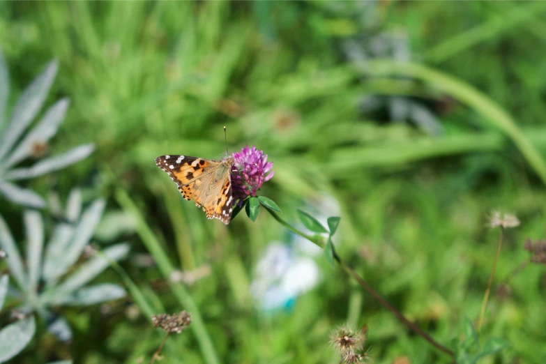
[request] How wide must the gripper open to fit around the spiky seed pod at 347,340 in cm?
[reply] About 1.4 cm.
[request] What's the distance from my viewpoint to the silvery lupine leaf at 33,247 in cm?
[reply] 35.5 cm, roughly.
[request] Give me the longest visible dimension of the silvery lupine leaf at 33,247. (in cm)
[reply] Roughly 4.5 cm.
[request] How long is the green leaf at 51,163 physically in cm?
[reply] About 5.0 cm, I think.
